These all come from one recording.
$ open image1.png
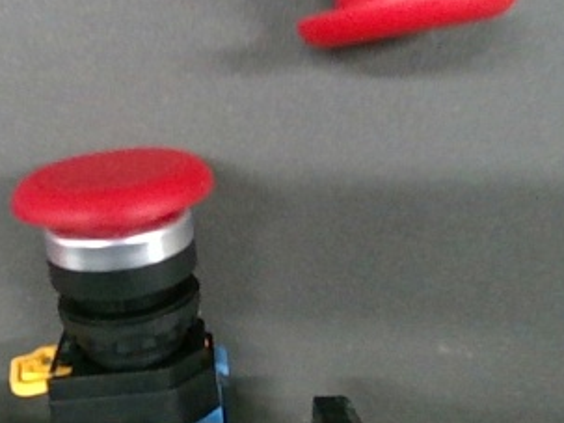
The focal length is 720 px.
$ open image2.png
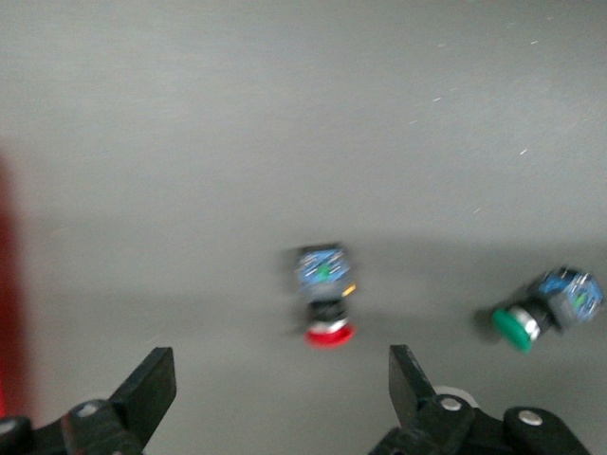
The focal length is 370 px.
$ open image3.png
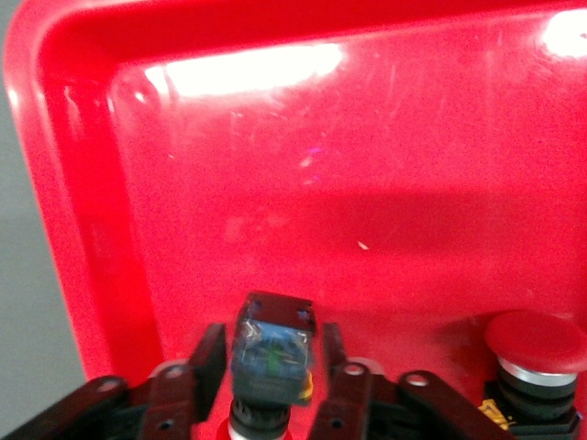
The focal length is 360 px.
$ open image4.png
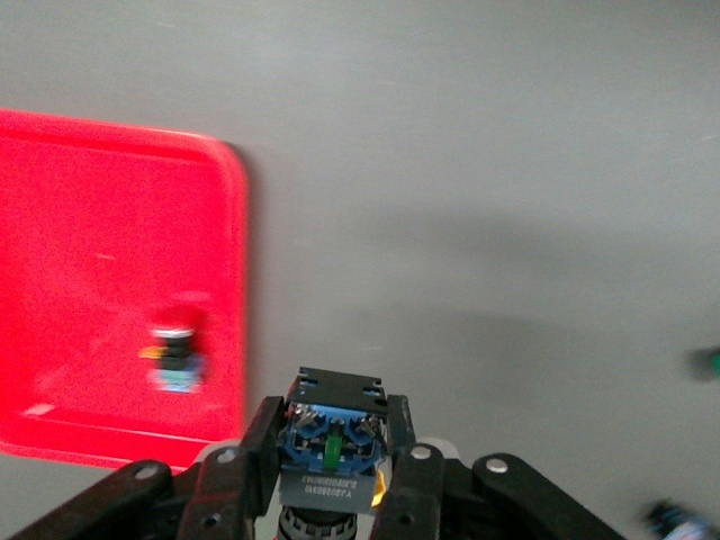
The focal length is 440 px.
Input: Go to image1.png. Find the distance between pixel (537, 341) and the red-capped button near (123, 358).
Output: Straight line: 9.7 cm.
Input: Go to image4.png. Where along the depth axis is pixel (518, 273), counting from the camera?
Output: I'd say 36.9 cm.
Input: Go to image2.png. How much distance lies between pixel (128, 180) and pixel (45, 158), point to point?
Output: Just about 6.7 cm.
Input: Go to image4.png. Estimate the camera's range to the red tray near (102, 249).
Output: Estimated at 38.4 cm.
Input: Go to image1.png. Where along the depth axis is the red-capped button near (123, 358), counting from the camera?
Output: 14.0 cm or so.
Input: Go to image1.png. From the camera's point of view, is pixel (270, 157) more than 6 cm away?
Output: Yes.
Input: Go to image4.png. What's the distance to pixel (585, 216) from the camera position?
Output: Around 34.9 cm.
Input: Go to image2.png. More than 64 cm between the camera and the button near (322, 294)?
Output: No.
